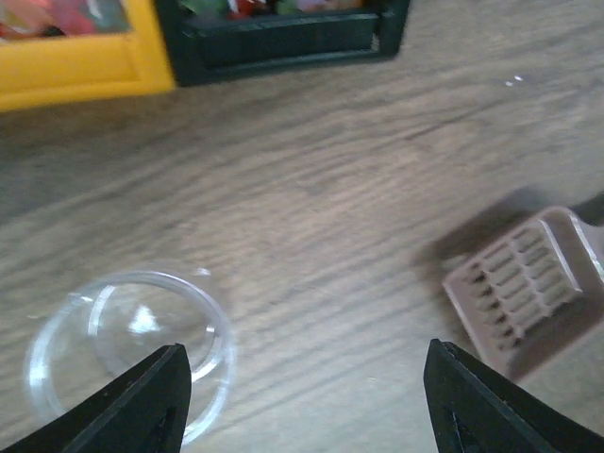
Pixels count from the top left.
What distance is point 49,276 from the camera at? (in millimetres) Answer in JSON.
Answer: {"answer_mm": 206}
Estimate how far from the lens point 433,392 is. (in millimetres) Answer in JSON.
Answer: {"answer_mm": 89}
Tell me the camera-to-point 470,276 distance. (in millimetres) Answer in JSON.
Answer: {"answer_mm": 243}
